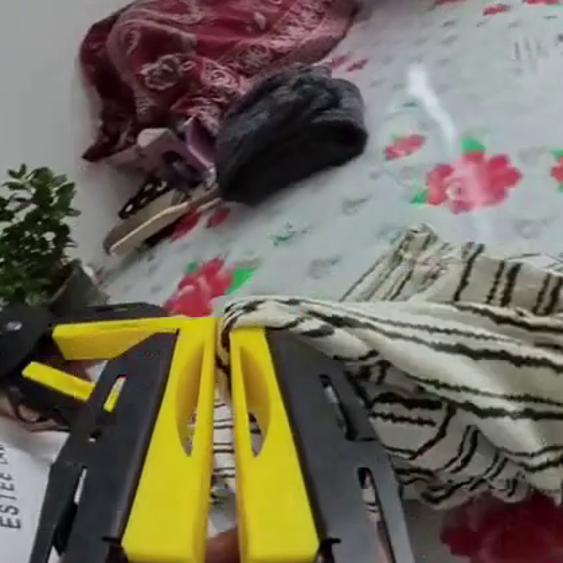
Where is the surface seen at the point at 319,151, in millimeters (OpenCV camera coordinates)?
(95, -305, 872)

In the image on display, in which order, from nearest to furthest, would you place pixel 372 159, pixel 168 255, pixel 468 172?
pixel 468 172
pixel 372 159
pixel 168 255

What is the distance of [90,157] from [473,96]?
4.803 feet

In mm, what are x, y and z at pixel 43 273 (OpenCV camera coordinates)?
(-676, -39, 939)

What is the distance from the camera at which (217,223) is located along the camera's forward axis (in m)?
1.068

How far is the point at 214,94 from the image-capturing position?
50.67 inches

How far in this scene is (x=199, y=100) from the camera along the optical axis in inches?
50.45

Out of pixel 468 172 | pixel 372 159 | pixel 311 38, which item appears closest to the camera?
pixel 468 172

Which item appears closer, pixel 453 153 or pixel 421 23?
pixel 453 153

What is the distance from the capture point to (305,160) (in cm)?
89.5

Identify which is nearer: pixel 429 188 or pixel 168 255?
pixel 429 188

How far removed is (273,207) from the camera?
0.924 meters

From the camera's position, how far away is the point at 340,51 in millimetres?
1459

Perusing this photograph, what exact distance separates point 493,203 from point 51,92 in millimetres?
1717

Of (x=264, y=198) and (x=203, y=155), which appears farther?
(x=203, y=155)

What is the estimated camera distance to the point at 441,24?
1.081 m

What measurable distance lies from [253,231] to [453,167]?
46.9 cm

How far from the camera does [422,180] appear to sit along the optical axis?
2.185 feet

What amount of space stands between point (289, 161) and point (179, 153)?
62.2cm

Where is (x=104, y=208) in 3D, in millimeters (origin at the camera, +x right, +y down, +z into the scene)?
(-787, -347, 1567)

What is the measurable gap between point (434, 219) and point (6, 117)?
5.400 feet

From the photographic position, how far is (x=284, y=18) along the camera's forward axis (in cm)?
150.6

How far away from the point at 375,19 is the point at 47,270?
5.556 ft
